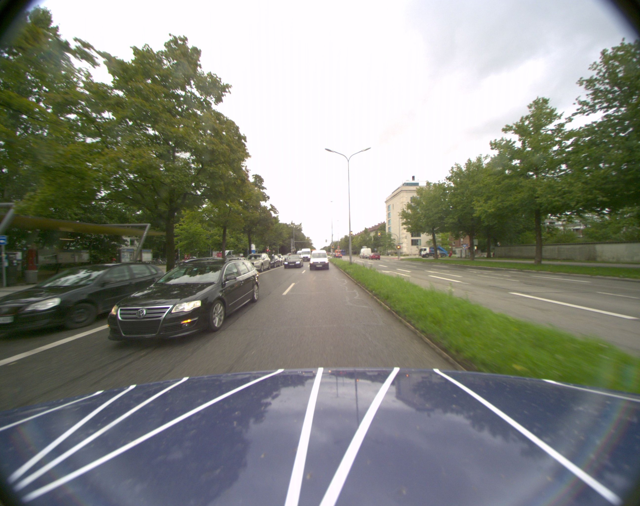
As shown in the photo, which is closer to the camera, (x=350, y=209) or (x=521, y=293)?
(x=521, y=293)

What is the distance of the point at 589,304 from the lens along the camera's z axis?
6.64 metres

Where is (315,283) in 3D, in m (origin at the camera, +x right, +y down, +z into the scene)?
(-0.31, 1.51, 12.10)

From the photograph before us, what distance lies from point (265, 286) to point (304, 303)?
493 centimetres

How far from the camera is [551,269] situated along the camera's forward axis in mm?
16354

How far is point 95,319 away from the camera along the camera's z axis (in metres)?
5.52

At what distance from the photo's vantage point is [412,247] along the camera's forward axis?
246ft

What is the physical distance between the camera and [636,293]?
8325 mm

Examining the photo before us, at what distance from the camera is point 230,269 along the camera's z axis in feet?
19.8

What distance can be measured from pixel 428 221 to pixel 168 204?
1138 inches

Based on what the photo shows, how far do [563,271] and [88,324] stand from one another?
23.6 m

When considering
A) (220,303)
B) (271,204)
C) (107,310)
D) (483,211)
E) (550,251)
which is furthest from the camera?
(550,251)

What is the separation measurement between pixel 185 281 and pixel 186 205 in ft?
24.4

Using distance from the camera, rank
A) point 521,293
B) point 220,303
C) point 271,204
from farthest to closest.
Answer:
point 271,204 > point 521,293 > point 220,303

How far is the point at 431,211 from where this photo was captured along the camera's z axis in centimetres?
3018

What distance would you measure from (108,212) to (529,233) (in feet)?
183

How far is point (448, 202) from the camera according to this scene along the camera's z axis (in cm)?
2592

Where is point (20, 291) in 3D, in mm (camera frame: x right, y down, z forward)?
(-13989, 1682, 10442)

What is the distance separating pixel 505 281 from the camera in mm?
11614

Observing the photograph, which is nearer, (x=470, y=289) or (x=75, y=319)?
(x=75, y=319)

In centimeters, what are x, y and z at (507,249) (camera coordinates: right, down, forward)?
(2915, -98, 3524)

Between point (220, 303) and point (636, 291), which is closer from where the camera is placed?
point (220, 303)

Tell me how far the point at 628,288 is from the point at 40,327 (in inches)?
758
